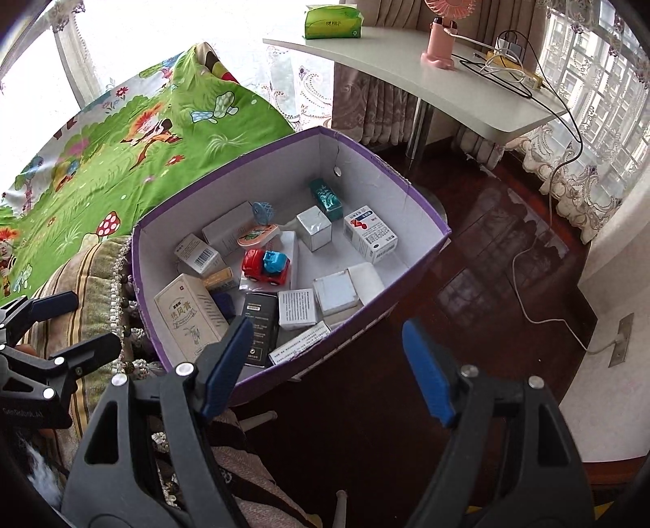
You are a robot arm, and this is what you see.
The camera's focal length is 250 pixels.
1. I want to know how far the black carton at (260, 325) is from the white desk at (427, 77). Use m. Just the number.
0.392
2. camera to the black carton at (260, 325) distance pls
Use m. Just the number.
0.262
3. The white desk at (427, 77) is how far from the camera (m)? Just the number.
0.269
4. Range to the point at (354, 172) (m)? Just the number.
0.343
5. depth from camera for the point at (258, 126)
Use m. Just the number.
0.343
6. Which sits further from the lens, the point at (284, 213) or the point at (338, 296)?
point at (284, 213)
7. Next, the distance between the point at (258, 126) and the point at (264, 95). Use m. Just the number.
0.561
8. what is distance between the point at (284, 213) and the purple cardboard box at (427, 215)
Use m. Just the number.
0.225
